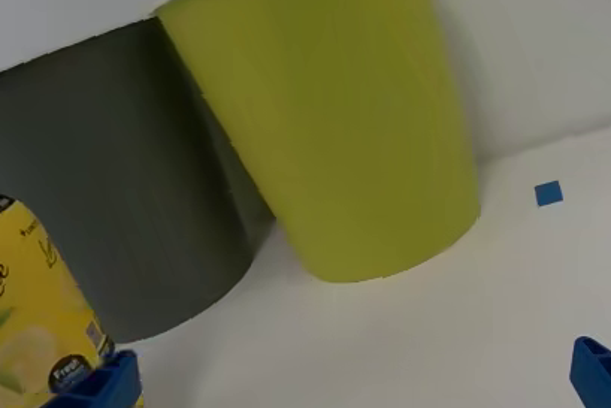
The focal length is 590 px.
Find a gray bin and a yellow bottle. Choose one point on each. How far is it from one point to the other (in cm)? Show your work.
Gray bin: pixel (126, 177), depth ≈ 42.8 cm
Yellow bottle: pixel (51, 340), depth ≈ 27.6 cm
Gap across the image ≈ 8.4 cm
Depth gap = 42.8 − 27.6 = 15.2 cm
Total distance = √(gap across the image² + depth gap²) = √(8.4² + 15.2²) = 17.4 cm
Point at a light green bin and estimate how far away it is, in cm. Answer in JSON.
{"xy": [336, 123], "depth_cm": 37.8}
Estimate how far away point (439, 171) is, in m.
0.42
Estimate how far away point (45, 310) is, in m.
0.27
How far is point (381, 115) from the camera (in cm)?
38.3
